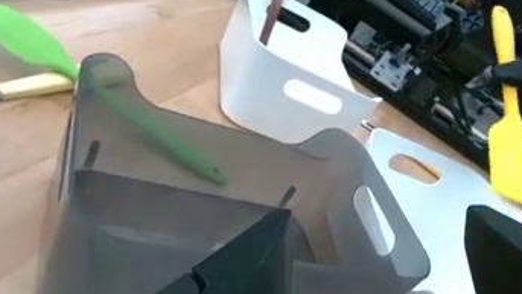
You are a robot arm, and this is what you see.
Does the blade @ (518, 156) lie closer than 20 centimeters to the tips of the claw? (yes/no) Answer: no
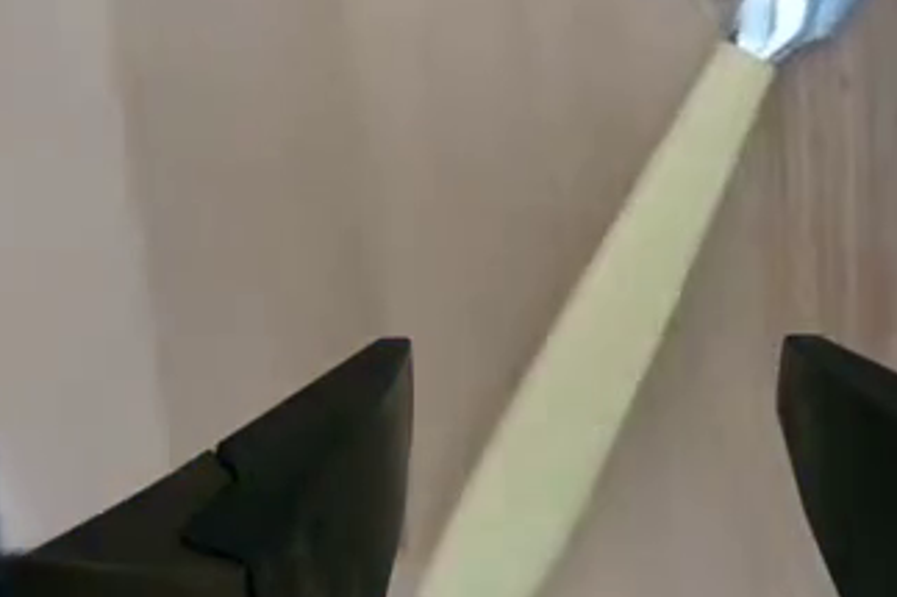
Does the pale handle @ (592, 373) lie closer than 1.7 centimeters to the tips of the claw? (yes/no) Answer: no
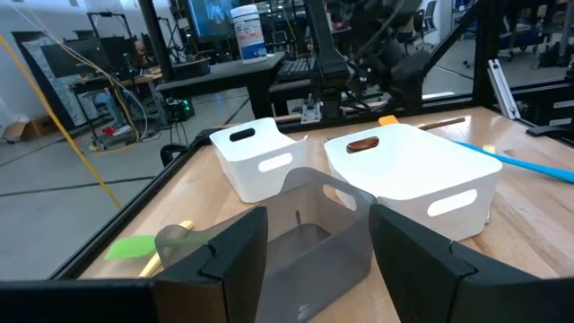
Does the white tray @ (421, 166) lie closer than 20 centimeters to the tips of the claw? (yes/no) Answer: no
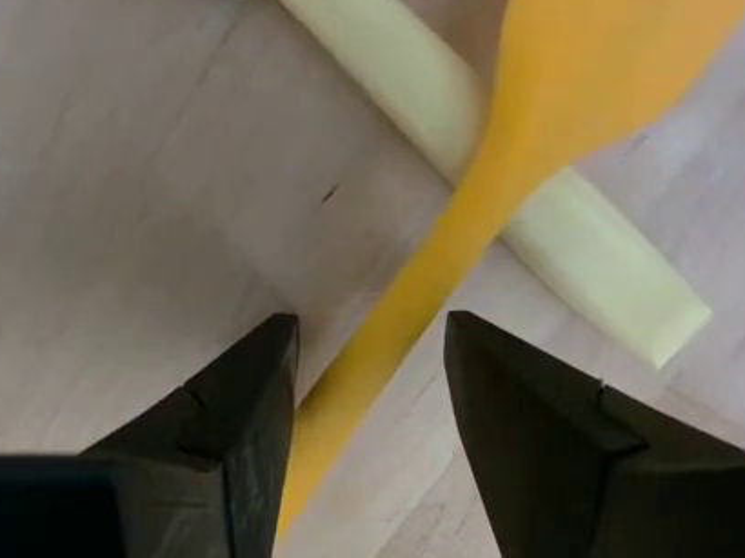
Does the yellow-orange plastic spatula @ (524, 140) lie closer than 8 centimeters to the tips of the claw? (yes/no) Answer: yes
